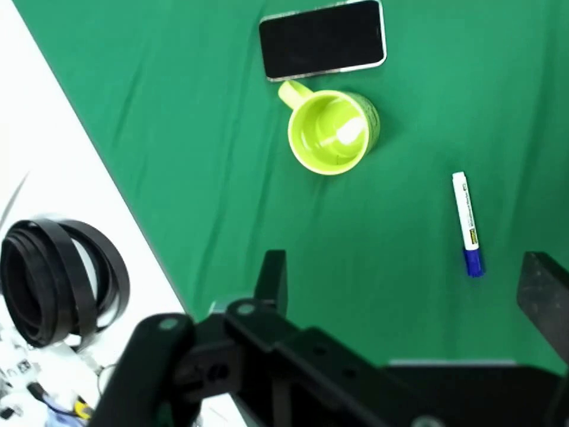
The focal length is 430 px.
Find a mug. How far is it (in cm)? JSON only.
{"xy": [331, 131], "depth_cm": 53.5}
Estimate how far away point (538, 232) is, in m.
0.507
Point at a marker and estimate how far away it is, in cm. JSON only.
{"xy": [468, 223], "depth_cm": 51.4}
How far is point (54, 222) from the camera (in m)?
0.646
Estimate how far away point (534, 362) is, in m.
0.548
